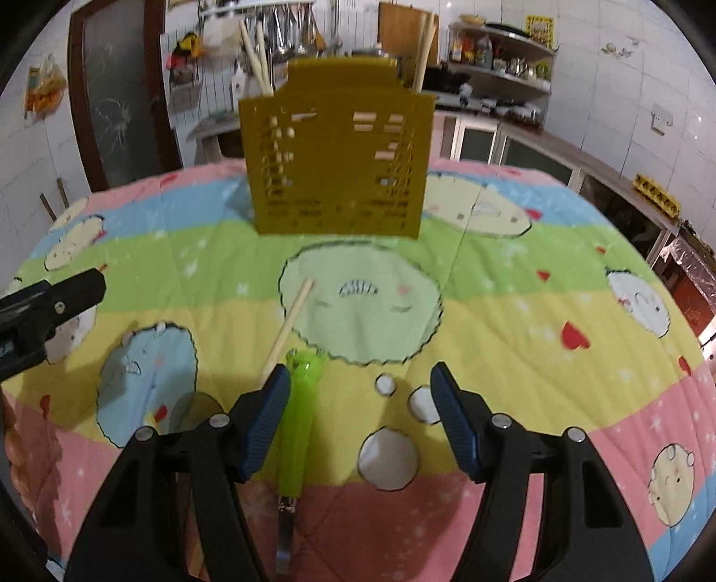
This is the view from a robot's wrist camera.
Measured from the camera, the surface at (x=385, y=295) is 189 mm away.
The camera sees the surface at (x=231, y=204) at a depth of 280 mm.
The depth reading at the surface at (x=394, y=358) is 155 mm.
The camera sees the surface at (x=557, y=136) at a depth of 1272 mm.
